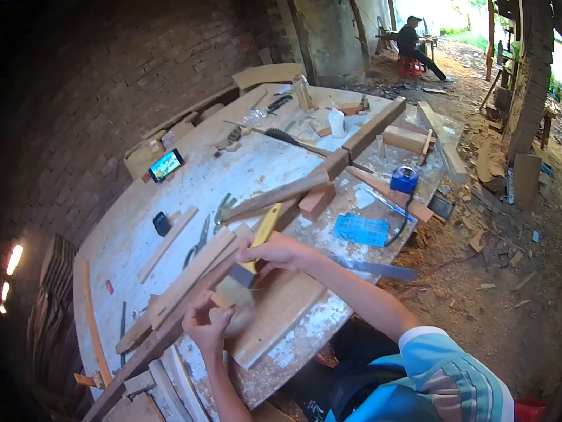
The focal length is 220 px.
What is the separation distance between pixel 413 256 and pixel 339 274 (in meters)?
1.03

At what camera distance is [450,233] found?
1.04 meters

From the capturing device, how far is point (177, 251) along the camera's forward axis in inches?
22.72

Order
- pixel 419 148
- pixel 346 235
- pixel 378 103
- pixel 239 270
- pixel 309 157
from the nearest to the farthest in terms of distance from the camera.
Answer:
pixel 239 270
pixel 346 235
pixel 419 148
pixel 309 157
pixel 378 103

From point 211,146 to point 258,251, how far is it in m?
0.69

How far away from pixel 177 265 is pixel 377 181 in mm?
578

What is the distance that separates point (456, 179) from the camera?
0.39 metres

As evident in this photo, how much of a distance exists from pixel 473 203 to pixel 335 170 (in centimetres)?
131.3

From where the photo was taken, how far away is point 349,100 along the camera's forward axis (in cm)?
82.7

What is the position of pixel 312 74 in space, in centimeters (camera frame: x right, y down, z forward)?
(37.8, -188.1, 251.5)

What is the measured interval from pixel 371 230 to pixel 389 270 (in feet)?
0.31

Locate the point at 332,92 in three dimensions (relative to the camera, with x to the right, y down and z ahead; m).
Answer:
(0.233, -0.572, 0.902)

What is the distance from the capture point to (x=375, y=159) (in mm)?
542

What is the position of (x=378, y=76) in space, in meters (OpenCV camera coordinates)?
(1.616, -2.378, 2.932)

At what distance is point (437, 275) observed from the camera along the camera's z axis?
0.97m

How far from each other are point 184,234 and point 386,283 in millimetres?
1036

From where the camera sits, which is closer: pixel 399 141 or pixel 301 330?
pixel 301 330

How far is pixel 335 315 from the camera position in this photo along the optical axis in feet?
1.14

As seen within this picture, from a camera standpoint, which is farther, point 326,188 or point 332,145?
point 332,145

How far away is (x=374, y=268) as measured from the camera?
0.37 m

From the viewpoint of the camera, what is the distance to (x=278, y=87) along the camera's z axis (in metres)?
1.12

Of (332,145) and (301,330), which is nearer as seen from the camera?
(301,330)

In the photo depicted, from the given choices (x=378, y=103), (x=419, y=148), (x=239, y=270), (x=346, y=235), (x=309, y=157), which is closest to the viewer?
(x=239, y=270)
